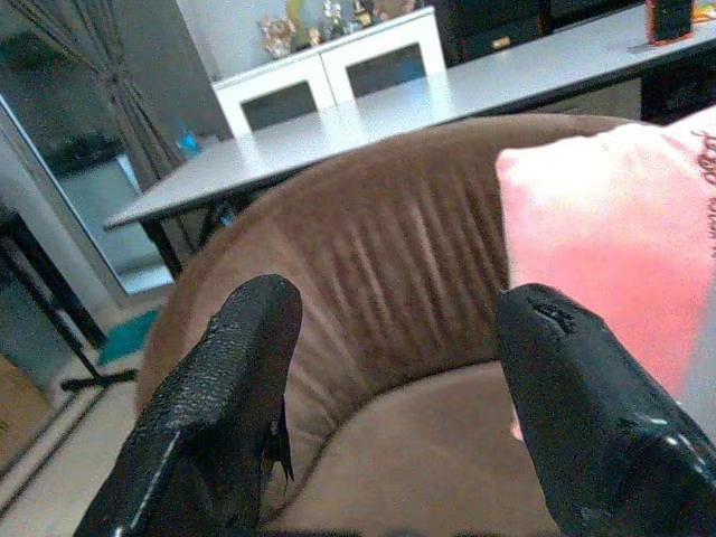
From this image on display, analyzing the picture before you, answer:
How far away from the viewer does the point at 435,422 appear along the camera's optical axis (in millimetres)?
672

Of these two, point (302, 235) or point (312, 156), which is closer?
point (302, 235)

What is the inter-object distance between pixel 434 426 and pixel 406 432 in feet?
0.14

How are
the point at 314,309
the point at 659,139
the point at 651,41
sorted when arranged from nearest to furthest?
the point at 659,139, the point at 314,309, the point at 651,41

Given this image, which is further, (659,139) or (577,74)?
(577,74)

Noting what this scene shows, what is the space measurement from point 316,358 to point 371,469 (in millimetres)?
177

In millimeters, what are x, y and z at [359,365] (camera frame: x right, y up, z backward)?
(-10, -157, -738)

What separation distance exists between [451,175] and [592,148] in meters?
0.23

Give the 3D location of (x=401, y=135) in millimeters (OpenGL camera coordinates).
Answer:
(61, 225, -786)

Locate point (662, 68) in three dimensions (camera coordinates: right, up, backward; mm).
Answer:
(517, 347, -801)

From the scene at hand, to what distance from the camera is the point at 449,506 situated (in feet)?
1.77

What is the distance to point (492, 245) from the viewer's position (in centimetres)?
70.8

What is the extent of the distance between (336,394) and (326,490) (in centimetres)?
14.3

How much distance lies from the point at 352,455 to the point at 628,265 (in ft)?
1.46

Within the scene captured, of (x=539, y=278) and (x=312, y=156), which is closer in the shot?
(x=539, y=278)

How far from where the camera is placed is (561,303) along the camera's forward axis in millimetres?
84

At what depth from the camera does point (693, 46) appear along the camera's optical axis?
782mm

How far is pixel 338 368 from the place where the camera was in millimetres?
723

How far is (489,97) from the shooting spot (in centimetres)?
89.6

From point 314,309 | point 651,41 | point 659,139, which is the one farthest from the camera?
point 651,41

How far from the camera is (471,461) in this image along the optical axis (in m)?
0.59

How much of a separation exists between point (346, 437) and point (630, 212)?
50.1 centimetres

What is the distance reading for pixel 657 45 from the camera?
85.1 centimetres
